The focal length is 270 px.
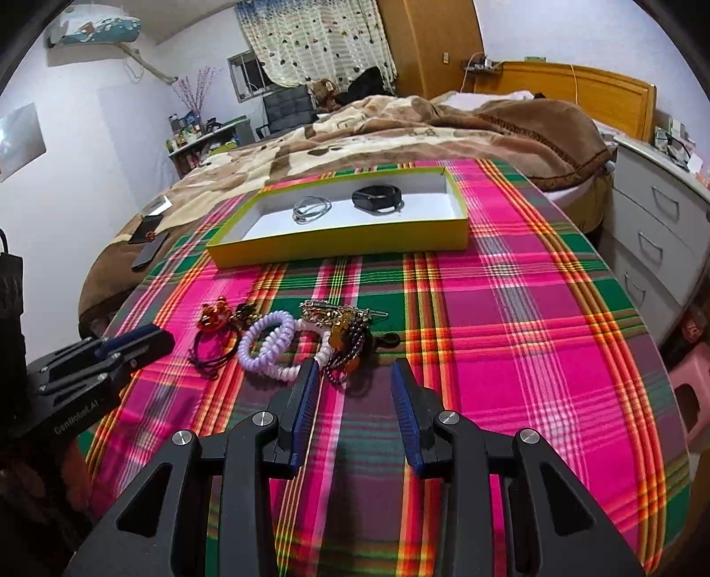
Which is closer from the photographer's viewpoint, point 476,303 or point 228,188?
point 476,303

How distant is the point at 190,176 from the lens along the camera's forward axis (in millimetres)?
1073

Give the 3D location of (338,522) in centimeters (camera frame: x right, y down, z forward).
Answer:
(-0.7, 11.1, 10.1)

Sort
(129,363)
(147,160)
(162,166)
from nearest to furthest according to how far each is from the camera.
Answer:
1. (129,363)
2. (147,160)
3. (162,166)

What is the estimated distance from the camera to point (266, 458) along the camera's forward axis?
6.6cm

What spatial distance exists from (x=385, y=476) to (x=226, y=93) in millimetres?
3077

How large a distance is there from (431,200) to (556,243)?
16.2cm

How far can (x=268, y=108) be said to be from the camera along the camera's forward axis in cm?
204.7

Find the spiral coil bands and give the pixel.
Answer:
(271, 342)

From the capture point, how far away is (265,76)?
6.232 feet

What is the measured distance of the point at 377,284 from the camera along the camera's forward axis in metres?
0.225

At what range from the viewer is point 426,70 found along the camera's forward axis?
139.7cm

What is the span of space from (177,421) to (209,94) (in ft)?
9.950

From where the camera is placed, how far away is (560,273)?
0.618 ft

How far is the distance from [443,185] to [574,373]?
0.283 meters

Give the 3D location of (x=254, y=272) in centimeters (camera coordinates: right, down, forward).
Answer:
(-10.5, -2.7, 27.7)

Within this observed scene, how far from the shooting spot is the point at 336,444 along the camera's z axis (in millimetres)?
136

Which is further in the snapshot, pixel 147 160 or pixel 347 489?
pixel 147 160

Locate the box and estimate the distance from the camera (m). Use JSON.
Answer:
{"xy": [346, 242], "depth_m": 0.249}
